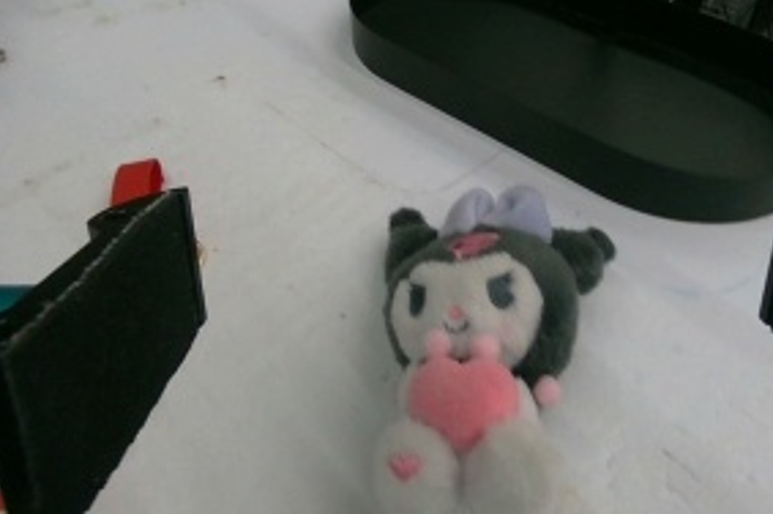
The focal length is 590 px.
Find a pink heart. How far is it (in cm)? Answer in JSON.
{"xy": [462, 395], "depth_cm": 15.6}
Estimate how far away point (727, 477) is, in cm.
19.0
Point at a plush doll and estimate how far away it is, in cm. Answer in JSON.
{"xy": [487, 277], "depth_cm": 18.4}
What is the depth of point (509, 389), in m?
0.16
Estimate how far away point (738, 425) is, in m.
0.20
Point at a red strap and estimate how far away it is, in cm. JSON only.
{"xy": [137, 179], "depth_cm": 27.8}
